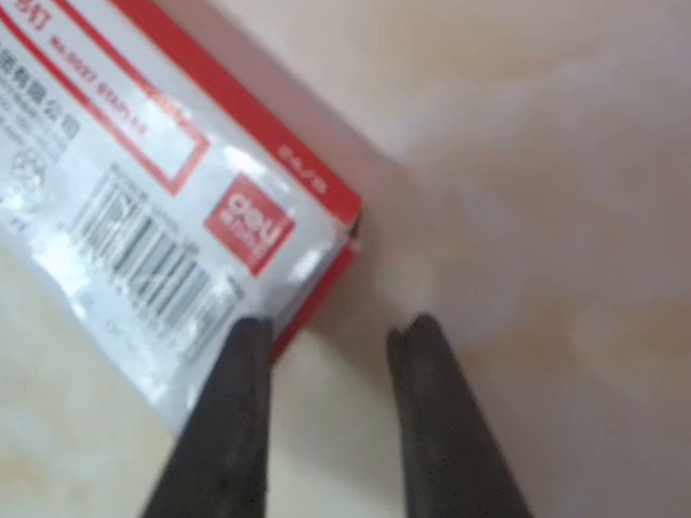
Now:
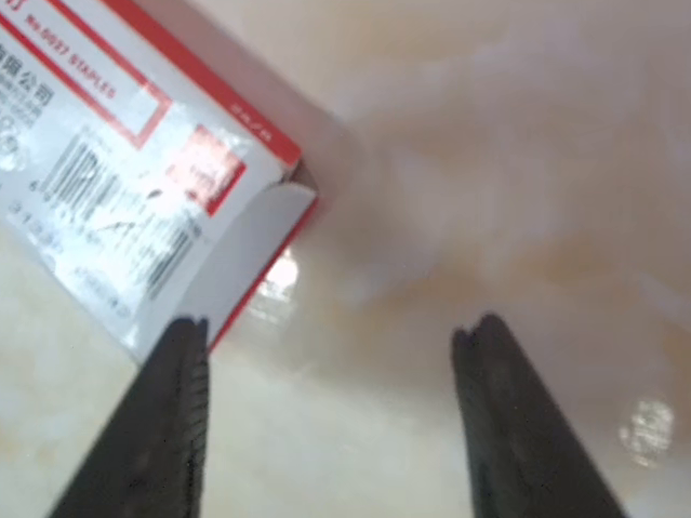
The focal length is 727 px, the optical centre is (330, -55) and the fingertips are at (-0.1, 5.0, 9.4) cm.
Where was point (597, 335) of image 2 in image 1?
out of view
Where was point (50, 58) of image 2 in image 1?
[76, 86]
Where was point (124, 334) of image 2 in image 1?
[150, 390]
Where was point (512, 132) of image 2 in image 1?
[610, 170]
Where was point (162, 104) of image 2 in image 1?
[199, 145]
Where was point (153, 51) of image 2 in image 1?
[187, 81]
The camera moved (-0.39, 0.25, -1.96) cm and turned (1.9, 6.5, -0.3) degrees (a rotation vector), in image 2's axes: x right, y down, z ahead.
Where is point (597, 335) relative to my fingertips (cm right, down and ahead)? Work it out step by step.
Match in image 1: out of view, so can't triangulate
Estimated depth ~ 11.4 cm
Right of the camera ~ 4.2 cm
Down from the camera ~ 5.7 cm
Offset = (right, down, depth) - fingertips = (4.2, 5.7, 11.4) - (-0.1, 5.0, 9.4) = (4.3, 0.7, 2.0) cm
Between the fingers? maybe
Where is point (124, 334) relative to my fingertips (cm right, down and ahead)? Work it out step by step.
Match in image 1: (150, 390)
Lens distortion: small
With the camera's turn undone = (150, 390) rotated by (-1.9, -6.5, 0.3) degrees = (52, 440)
Parallax in y = 440 - 334 = 106 px
Pixels from centre = 440 - (-55) = 495 px
Depth = (focal length * move down - pixels from centre * move ahead) / parallax = (727 * 0.25 - 495 * (-1.96)) / 106 = (181.75 - (-970.2)) / 106 = 1151.95 / 106 = 10.9 cm
Right of the camera ~ -3.1 cm
Down from the camera ~ 5.5 cm
Offset = (right, down, depth) - fingertips = (-3.1, 5.5, 10.9) - (-0.1, 5.0, 9.4) = (-3.0, 0.5, 1.5) cm
Between the fingers? maybe
